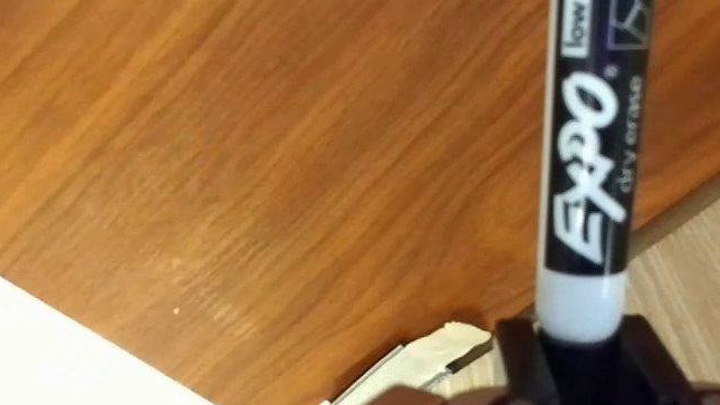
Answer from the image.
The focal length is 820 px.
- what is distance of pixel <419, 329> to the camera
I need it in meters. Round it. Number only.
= 0.32
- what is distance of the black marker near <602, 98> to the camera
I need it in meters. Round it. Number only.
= 0.13
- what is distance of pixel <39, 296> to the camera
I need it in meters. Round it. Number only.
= 0.33
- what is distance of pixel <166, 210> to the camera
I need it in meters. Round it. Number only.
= 0.30
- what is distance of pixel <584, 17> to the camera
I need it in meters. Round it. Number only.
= 0.13
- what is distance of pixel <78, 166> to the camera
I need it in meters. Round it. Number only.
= 0.29
